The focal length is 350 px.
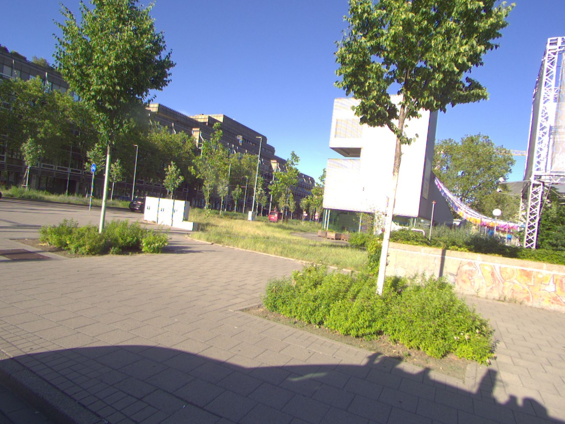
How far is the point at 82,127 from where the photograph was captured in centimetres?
6495

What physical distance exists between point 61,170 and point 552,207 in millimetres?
73784

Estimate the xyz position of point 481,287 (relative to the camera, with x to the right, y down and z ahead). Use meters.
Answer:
(4.50, 1.65, 7.75)

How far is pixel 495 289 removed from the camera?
7606mm

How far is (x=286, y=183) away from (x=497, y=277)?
96.9 ft

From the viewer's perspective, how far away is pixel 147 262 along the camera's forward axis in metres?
7.54

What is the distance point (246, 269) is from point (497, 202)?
74.5 m

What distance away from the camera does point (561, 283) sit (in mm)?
7035

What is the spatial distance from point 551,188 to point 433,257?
10531 mm

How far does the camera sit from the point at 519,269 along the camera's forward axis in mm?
7425

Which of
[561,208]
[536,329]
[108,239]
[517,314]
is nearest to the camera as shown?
[536,329]

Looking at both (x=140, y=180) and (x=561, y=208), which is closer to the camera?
(x=561, y=208)

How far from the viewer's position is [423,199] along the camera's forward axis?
32648 mm

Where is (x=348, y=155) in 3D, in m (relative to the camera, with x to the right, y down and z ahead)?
(7.44, -6.03, 39.01)

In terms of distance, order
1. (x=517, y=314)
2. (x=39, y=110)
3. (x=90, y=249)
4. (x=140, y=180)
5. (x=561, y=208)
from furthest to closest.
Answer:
(x=140, y=180) > (x=39, y=110) > (x=561, y=208) > (x=90, y=249) > (x=517, y=314)

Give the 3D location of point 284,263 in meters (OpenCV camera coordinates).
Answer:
(0.06, 1.36, 9.60)

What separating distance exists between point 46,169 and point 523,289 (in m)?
73.1

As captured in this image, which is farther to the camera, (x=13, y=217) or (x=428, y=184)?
(x=428, y=184)

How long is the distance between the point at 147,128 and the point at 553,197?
15.4 m

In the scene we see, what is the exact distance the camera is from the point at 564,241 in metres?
12.6

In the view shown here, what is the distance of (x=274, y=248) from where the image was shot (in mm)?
11095

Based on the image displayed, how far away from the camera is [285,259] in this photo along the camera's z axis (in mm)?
10310
